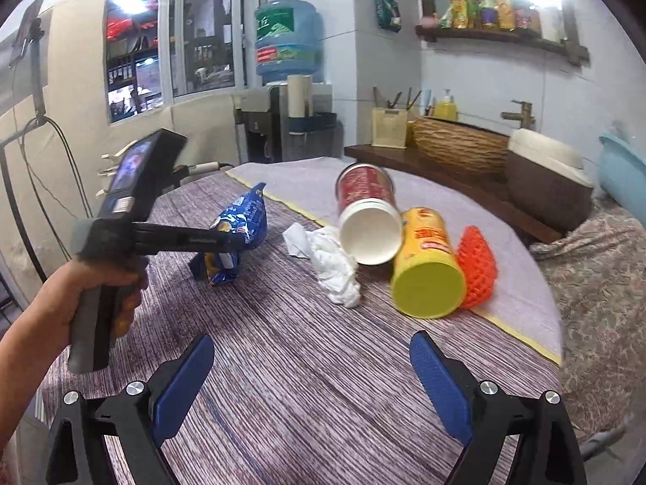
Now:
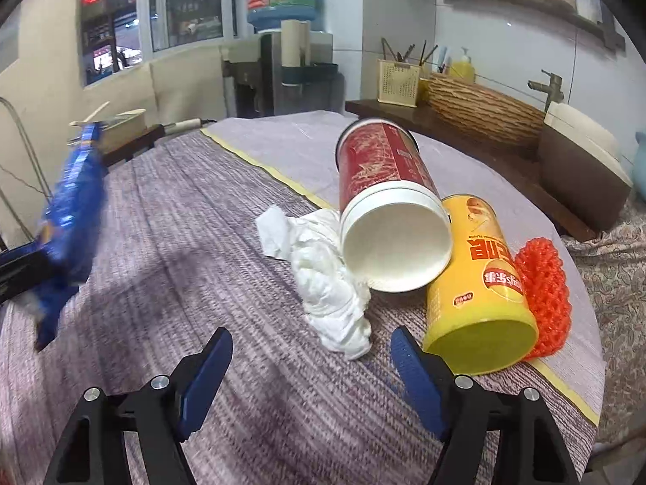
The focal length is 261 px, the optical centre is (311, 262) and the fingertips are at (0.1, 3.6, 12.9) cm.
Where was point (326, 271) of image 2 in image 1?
[330, 251]
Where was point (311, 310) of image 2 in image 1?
[322, 276]
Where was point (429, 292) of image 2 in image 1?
[393, 263]
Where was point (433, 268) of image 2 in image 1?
[394, 249]
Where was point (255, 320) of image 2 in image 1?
[286, 290]
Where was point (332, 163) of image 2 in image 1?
[332, 197]
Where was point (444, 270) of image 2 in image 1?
[400, 249]
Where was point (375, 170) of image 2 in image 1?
[357, 194]
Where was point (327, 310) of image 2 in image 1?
[332, 273]
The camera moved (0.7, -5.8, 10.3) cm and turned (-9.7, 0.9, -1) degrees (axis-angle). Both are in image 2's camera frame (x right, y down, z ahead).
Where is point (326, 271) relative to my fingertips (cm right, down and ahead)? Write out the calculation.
Same point in image 1: (330, 251)
Lens distortion: small
Without the rotation = (330, 251) rotated by (9.7, -0.9, 1) degrees = (327, 206)
Disparity in y = 206 − 271 = -65 px
Pixels from centre = 206 − 262 = -56 px
Depth = (focal length × move down − pixels from centre × move ahead) / disparity = (261 × (-5.8) − (-56) × 10.3) / (-65) = (-1513.8 − (-576.8)) / (-65) = -937 / (-65) = 14.4 cm
Right of the camera = (x − centre x) × depth / focal length = (326 − 311) × 14.4 / 261 = 0.8 cm
Down from the camera = (y − centre y) × depth / focal length = (271 − 262) × 14.4 / 261 = 0.5 cm
From the fingertips = (right, down, depth) − fingertips = (0.8, 0.5, 14.4) − (0.1, 3.6, 12.9) = (0.7, -3.1, 1.5) cm
Is that point where the fingertips would close? no
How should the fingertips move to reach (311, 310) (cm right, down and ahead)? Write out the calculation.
Same point in image 1: (322, 276)
Lens distortion: small
Without the rotation = (322, 276) rotated by (9.7, -0.9, 1) degrees = (318, 232)
Disparity in y = 232 − 310 = -78 px
Pixels from centre = 232 − 262 = -30 px
Depth = (focal length × move down − pixels from centre × move ahead) / disparity = (261 × (-5.8) − (-30) × 10.3) / (-78) = (-1513.8 − (-309)) / (-78) = -1204.8 / (-78) = 15.4 cm
Right of the camera = (x − centre x) × depth / focal length = (311 − 311) × 15.4 / 261 = 0.0 cm
Down from the camera = (y − centre y) × depth / focal length = (310 − 262) × 15.4 / 261 = 2.8 cm
From the fingertips = (right, down, depth) − fingertips = (0.0, 2.8, 15.4) − (0.1, 3.6, 12.9) = (-0.1, -0.8, 2.5) cm
Is that point where the fingertips would close? no
